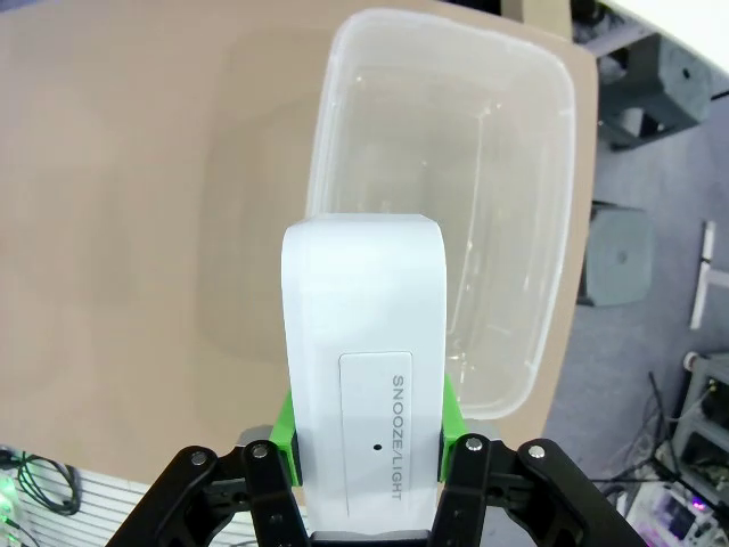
how far is pixel (490, 46) from pixel (312, 244) in real life
A) 289 mm
B) 179 mm
Answer: A) 289 mm
Distance of pixel (697, 150) from the lens?
A) 1403 mm
B) 735 mm
Answer: A) 1403 mm
Is pixel (423, 476) at less than 200 mm from the camera?
A) No
B) Yes
Answer: B) Yes
which one is more distant pixel (312, 244) or pixel (509, 80)
A) pixel (509, 80)
B) pixel (312, 244)
Answer: A) pixel (509, 80)
Determine whether pixel (330, 525) is located at a distance greater than 50 mm from the camera.
A) Yes
B) No
Answer: A) Yes
the depth at pixel (490, 46)?
A) 295 mm
B) 72 mm
C) 184 mm
D) 115 mm
Answer: A) 295 mm
